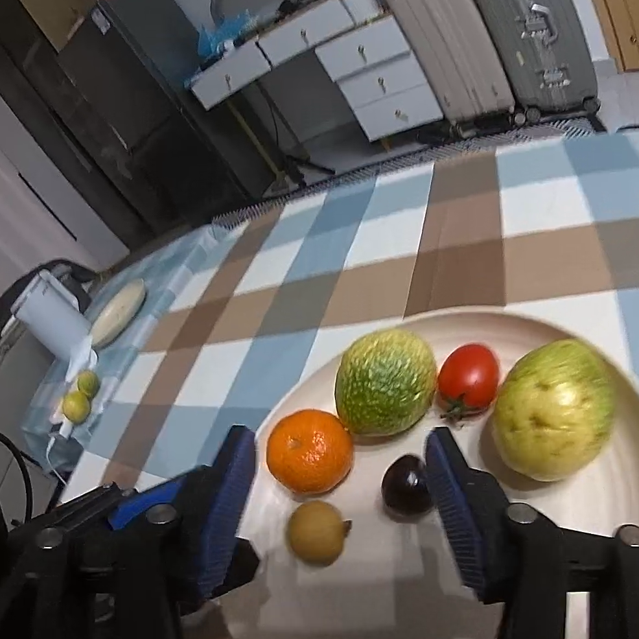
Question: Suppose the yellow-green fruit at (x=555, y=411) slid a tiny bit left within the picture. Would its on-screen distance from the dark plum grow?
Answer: No

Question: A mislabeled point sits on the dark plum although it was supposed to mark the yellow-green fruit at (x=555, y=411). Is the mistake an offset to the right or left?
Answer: Left

